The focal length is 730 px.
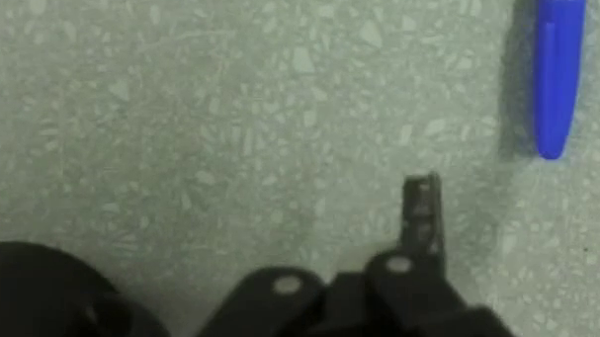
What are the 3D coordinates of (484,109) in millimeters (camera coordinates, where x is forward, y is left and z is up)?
(213, -56, 18)

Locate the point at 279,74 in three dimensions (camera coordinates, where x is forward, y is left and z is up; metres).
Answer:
(0.218, 0.006, 0.028)

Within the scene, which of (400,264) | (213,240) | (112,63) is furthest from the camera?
(213,240)

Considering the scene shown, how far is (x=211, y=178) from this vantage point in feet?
0.78

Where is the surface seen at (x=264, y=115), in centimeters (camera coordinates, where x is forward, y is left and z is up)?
(22.5, 1.0, 1.6)

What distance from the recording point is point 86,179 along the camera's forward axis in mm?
245

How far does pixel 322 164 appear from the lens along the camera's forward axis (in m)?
0.23

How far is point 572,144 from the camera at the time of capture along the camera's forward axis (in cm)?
21.3

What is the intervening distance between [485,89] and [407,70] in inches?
0.95

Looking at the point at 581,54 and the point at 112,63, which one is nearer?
the point at 581,54

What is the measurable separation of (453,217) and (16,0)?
145 millimetres

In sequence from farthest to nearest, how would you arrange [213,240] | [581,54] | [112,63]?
[213,240] → [112,63] → [581,54]

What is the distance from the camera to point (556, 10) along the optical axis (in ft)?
0.61

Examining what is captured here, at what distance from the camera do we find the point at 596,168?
21.6 cm

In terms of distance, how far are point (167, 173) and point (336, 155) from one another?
5.4 centimetres

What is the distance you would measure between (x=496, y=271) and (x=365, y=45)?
0.298 feet

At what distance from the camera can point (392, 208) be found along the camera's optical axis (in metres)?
0.23

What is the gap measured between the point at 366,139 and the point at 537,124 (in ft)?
0.17

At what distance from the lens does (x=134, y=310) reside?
234 millimetres

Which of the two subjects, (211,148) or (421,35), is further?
(211,148)

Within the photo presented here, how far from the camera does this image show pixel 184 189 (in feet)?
0.80
